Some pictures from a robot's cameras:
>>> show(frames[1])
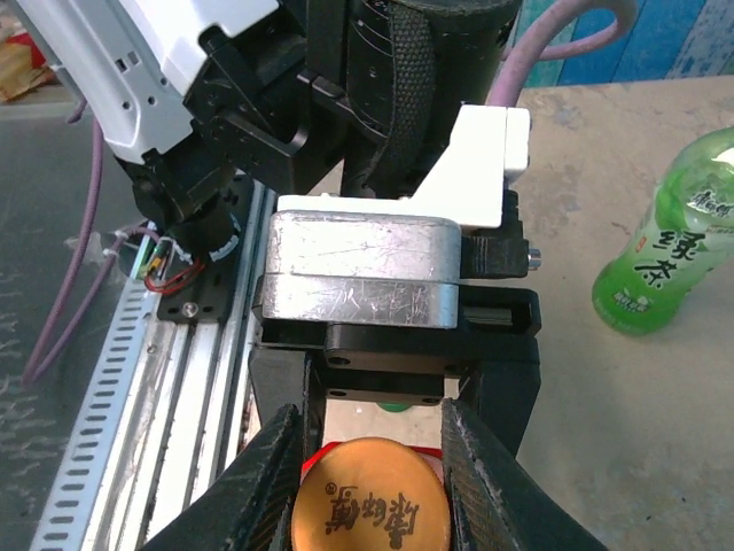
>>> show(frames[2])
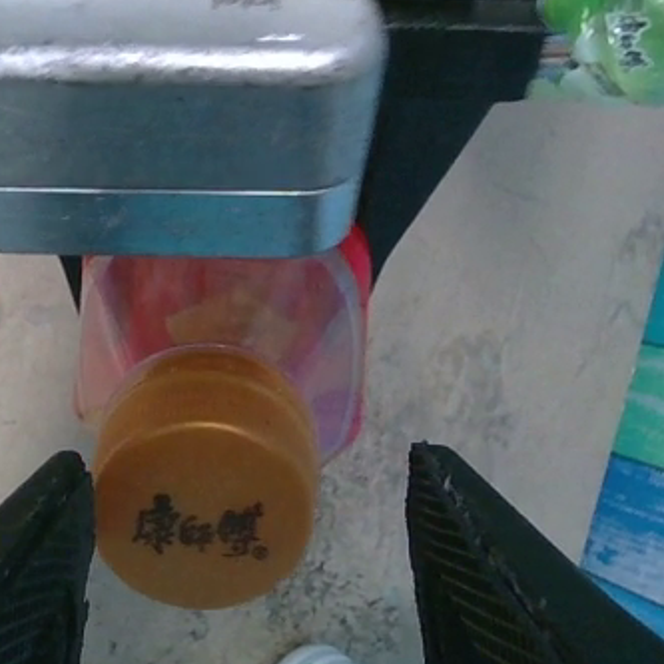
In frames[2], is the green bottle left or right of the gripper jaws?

right

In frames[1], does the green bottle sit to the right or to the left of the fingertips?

right

